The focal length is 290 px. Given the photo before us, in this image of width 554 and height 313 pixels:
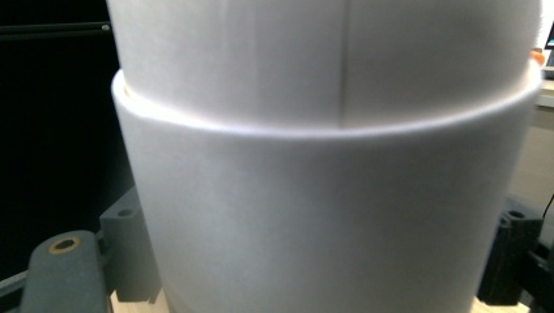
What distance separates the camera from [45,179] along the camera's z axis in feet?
3.238

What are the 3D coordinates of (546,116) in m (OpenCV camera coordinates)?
(1.247, -0.182, 1.303)

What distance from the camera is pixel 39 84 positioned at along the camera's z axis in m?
0.910

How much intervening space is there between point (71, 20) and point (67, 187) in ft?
1.899

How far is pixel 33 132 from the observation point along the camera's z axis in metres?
0.933

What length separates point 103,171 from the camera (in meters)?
1.107

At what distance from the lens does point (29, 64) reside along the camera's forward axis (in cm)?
88.0

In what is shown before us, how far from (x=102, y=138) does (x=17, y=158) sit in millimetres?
251

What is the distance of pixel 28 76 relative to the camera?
2.909 ft

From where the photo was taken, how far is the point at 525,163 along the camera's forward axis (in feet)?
4.485

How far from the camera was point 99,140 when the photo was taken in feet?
3.510

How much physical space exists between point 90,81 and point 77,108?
10.7cm

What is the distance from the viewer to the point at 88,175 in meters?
1.074

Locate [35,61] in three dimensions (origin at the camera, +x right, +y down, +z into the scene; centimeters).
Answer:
(-75.8, -29.8, 88.9)

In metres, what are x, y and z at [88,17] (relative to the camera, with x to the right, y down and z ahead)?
(-0.627, -0.462, 0.938)
